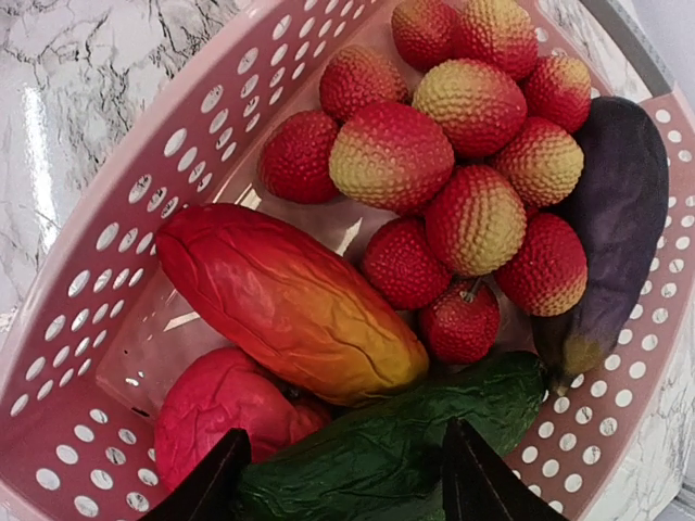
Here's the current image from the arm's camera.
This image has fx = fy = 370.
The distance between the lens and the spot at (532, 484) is 5 in.
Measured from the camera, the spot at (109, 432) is 5 in away.
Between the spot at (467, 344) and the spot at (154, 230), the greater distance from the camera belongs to the spot at (467, 344).
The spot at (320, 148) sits 5 in from the camera.
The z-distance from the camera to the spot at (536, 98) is 5 in.
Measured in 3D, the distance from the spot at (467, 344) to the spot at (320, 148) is 4 in.
